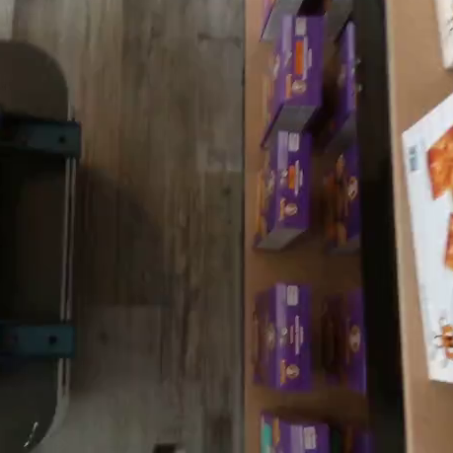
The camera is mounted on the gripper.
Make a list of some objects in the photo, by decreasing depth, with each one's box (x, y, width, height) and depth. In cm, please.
purple box: [326, 22, 30, 134]; 94.2 cm
purple box: [324, 144, 37, 108]; 90.6 cm
purple box: [322, 289, 44, 104]; 87.2 cm
purple box: [262, 16, 63, 131]; 84.9 cm
purple box: [255, 131, 56, 119]; 82.2 cm
purple box: [253, 283, 59, 108]; 78.2 cm

